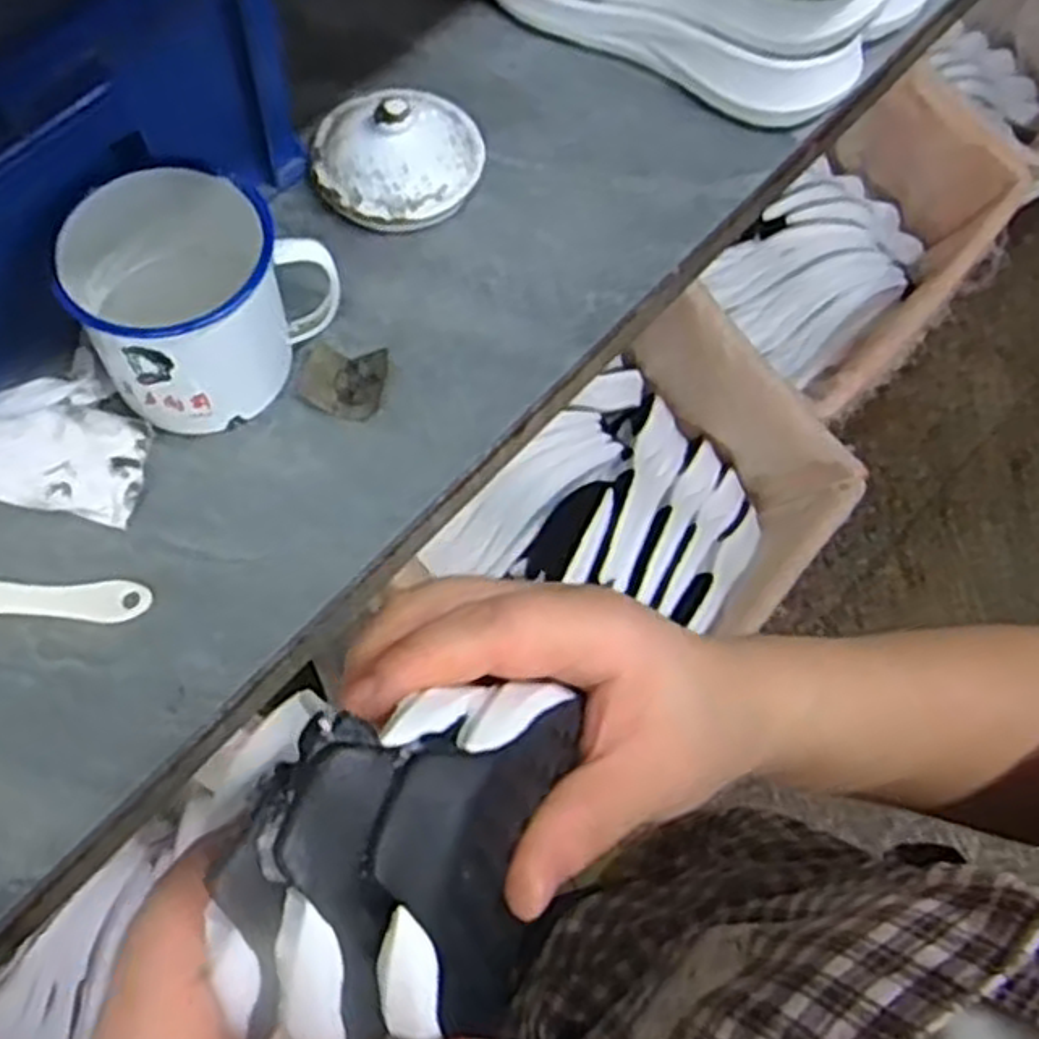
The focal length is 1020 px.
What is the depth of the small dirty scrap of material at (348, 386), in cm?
56.2
